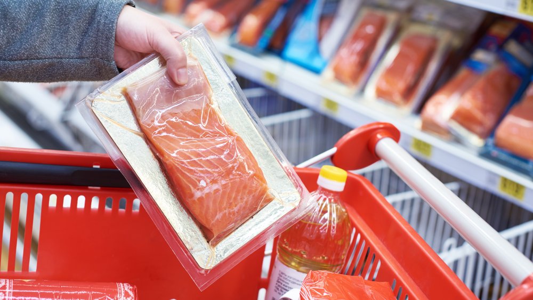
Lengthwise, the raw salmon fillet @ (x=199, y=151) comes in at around 0.20m.
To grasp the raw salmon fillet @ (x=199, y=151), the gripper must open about 0.09m.
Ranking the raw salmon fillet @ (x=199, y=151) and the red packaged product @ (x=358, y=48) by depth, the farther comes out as the red packaged product.
